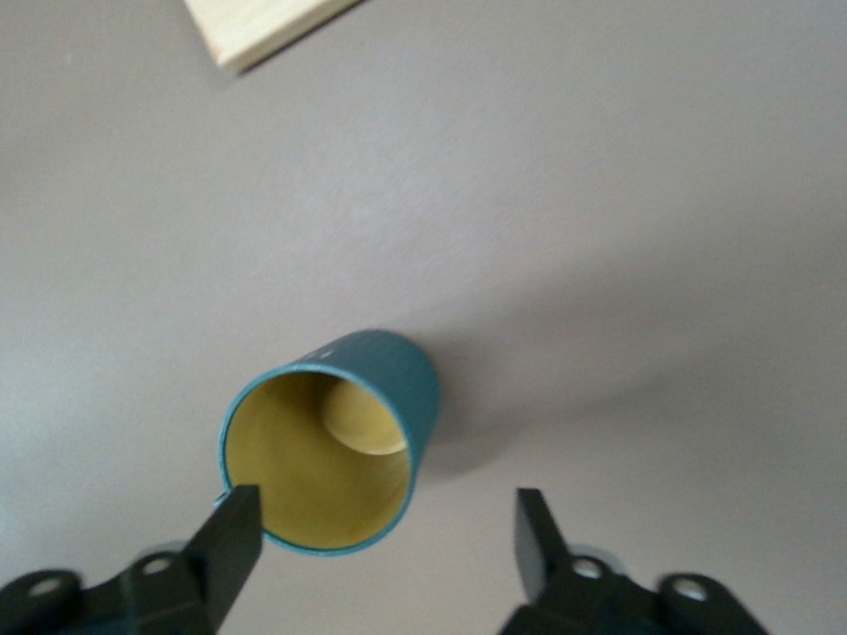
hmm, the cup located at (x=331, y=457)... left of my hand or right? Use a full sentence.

With respect to the fingers, the cup located at (x=331, y=457) is located on the left.

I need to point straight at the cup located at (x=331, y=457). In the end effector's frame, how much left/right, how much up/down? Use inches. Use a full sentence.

The sideways and vertical offset from the gripper's axis to the cup located at (x=331, y=457) is 1.5 inches to the left and 1.0 inches down.

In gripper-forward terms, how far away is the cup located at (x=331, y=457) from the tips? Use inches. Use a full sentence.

Depth-wise, along the approach, the cup located at (x=331, y=457) lies in front of the fingers by 4.1 inches.

